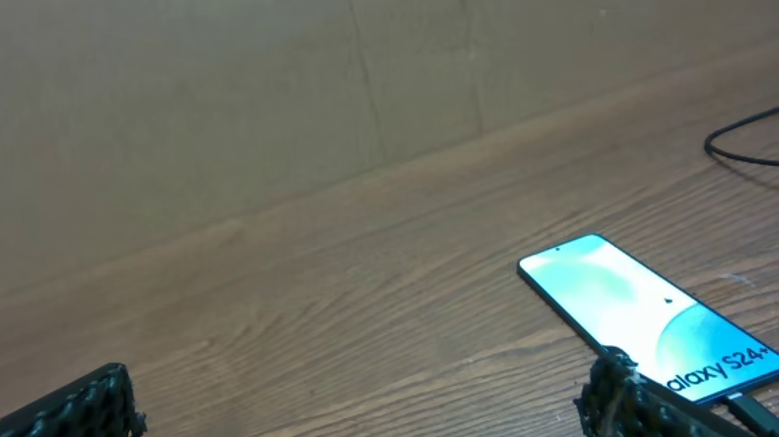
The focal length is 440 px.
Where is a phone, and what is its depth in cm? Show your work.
Pixel: (646, 313)
Opposite edges: (538, 252), (744, 388)
Apparent size = √((744 − 538)² + (388 − 252)²) = 247 px
Real size ≈ 15.6 cm
Distance from the camera = focal length × real size ÷ apparent size = 440 × 15.6 ÷ 247 = 27.8 cm
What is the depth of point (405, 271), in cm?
40.6
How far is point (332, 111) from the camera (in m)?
0.589
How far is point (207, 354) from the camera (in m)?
0.382
